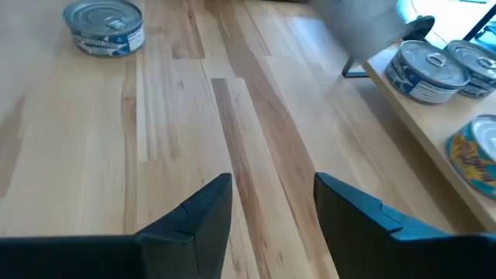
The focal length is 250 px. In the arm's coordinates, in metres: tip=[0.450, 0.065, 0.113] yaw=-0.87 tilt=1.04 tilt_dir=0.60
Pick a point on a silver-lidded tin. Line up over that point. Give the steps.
Silver-lidded tin: pixel (470, 54)
Where the gripper would land: (240, 254)
Error right in the image ≈ 0.286 m
Error up in the image ≈ 0.243 m
Image right, in the arm's axes = (cos(yaw), sin(yaw)) = (cos(-0.87), sin(-0.87)) = (0.645, -0.764)
Image up, in the arm's axes = (-sin(yaw), cos(yaw)) = (0.764, 0.645)
Move = error right × image right + error up × image up = 0.286 × (0.645, -0.764) + 0.243 × (0.764, 0.645) = (0.370, -0.062) m
New position = tip + move = (0.450, 0.065) + (0.370, -0.062) = (0.820, 0.003) m
Length of the move = √(0.370² + (-0.062)²) = 0.375 m
Lined up to begin with (within 0.02 m)? 0.375 ≥ 0.02, so no
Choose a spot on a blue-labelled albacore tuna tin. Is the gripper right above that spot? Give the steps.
Blue-labelled albacore tuna tin: pixel (104, 22)
Where the gripper would land: (240, 254)
Error right in the image ≈ -0.178 m
Error up in the image ≈ 0.239 m
Image right, in the arm's axes = (cos(yaw), sin(yaw)) = (cos(-0.87), sin(-0.87)) = (0.645, -0.764)
Image up, in the arm's axes = (-sin(yaw), cos(yaw)) = (0.764, 0.645)
Move = error right × image right + error up × image up = -0.178 × (0.645, -0.764) + 0.239 × (0.764, 0.645) = (0.068, 0.290) m
New position = tip + move = (0.450, 0.065) + (0.068, 0.290) = (0.518, 0.355) m
Length of the move = √(0.068² + 0.290²) = 0.298 m
Lined up (within 0.02 m)? 0.298 ≥ 0.02, so no
